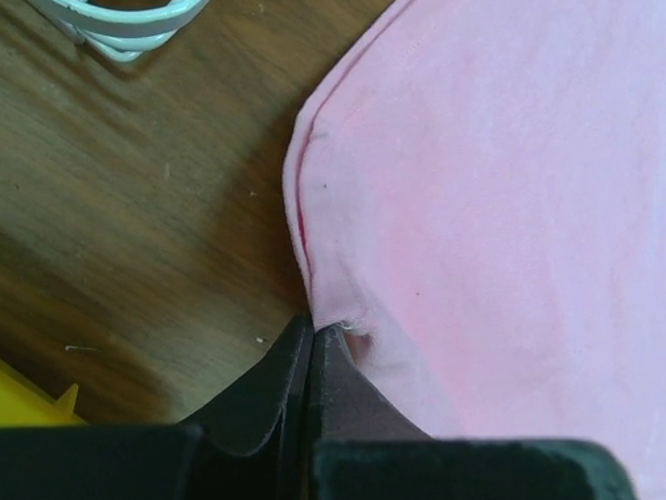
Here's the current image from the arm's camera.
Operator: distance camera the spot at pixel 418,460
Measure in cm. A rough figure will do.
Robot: 3 cm
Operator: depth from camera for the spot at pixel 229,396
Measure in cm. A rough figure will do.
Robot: 9 cm
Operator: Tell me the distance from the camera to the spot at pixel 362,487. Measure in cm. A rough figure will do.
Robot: 3 cm
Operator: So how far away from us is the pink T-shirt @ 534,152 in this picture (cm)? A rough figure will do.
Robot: 27 cm
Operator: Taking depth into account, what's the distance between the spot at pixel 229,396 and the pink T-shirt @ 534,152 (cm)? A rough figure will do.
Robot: 24 cm
